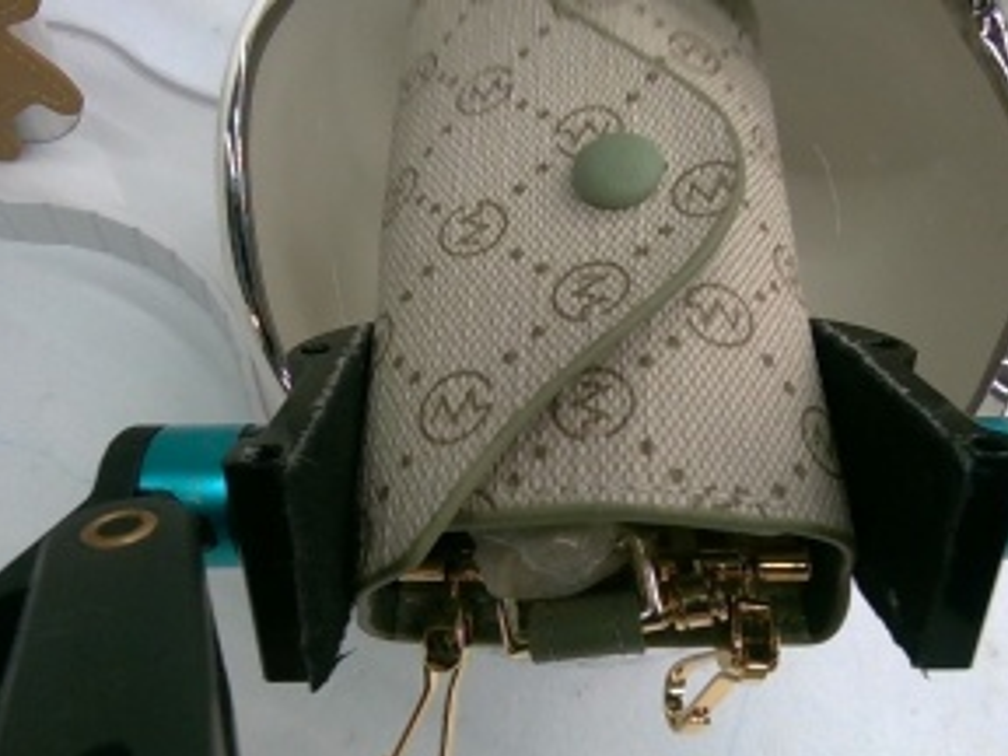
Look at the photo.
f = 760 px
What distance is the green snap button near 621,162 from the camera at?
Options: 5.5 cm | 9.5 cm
9.5 cm
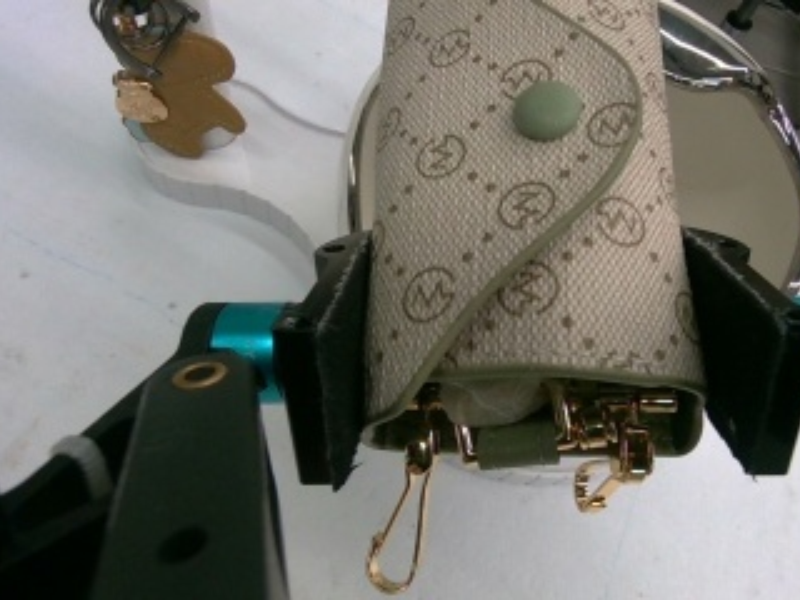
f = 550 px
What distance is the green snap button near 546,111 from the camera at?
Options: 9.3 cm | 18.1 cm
9.3 cm
